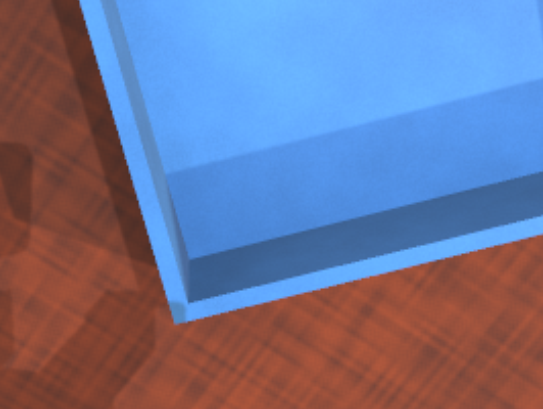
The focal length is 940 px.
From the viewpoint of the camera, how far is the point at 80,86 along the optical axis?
0.895ft

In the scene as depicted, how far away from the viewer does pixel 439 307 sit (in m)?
0.303

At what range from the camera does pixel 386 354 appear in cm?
30.7

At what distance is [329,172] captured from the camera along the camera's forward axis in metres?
0.283

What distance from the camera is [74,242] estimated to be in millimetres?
288

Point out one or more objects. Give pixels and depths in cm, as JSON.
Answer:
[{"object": "tray", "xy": [364, 19], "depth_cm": 27.0}]
